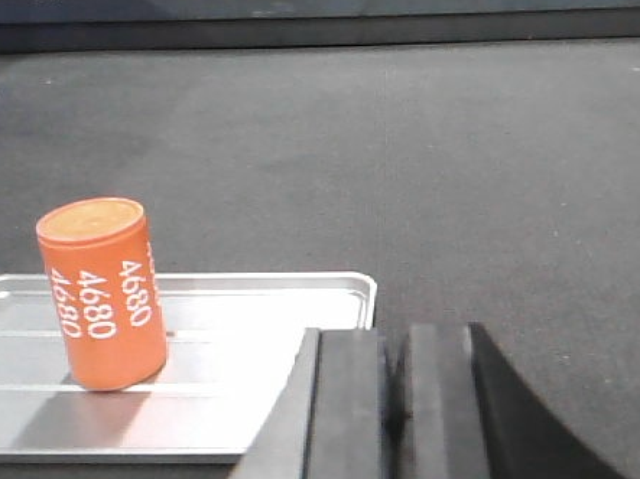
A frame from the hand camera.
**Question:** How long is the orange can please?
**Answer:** 9.1 cm

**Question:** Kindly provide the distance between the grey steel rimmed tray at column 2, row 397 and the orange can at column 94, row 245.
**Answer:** 9.5 cm

